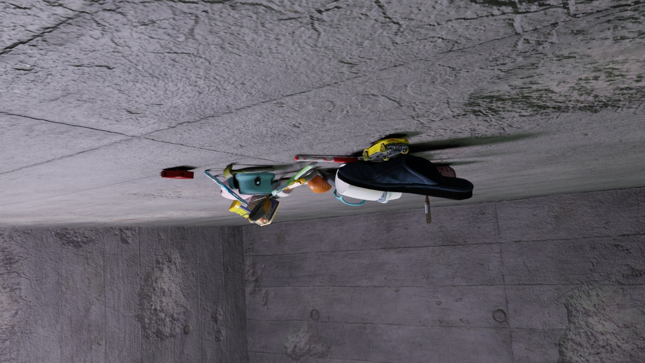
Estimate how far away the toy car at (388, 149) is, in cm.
80.9
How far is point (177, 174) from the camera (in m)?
0.948
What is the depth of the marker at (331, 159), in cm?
92.2
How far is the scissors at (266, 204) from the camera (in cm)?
108.6
